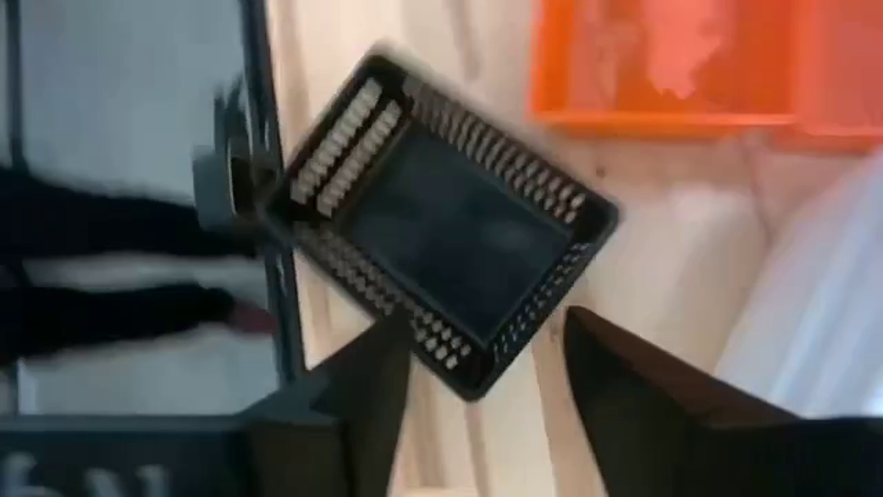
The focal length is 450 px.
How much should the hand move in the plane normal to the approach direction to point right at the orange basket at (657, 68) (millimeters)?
right 112 mm / up 64 mm

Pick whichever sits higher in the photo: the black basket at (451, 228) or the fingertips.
the black basket at (451, 228)

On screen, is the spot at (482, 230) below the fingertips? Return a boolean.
false

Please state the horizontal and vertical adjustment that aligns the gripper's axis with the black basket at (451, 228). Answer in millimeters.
left 5 mm / down 31 mm

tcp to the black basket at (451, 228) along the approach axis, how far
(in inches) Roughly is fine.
7 in

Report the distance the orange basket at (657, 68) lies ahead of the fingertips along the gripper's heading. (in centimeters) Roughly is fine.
18 cm

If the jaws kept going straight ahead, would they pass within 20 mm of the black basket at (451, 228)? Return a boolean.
false

